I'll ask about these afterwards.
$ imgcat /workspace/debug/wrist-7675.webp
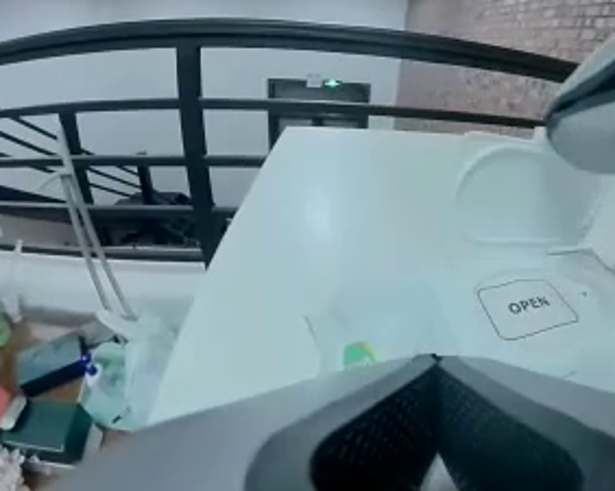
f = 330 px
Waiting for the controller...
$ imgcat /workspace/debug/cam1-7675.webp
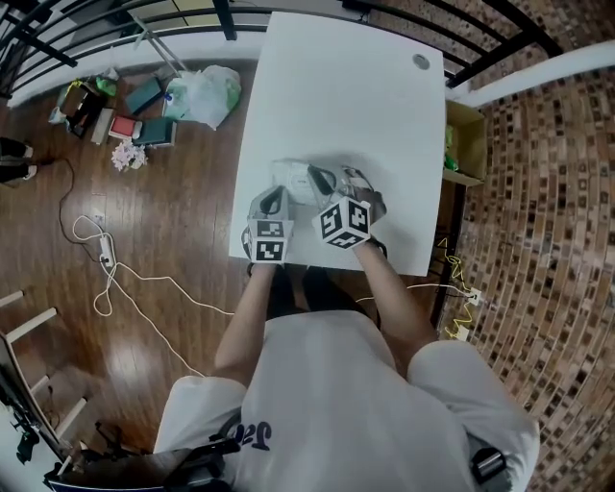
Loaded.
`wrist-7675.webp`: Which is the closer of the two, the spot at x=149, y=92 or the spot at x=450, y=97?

spot at x=450, y=97

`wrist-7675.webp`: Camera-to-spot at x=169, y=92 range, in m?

5.93

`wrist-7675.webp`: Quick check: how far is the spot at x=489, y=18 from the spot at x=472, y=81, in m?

0.59

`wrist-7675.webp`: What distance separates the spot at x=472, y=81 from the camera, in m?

2.41

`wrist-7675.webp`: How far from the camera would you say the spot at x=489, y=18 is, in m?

1.97

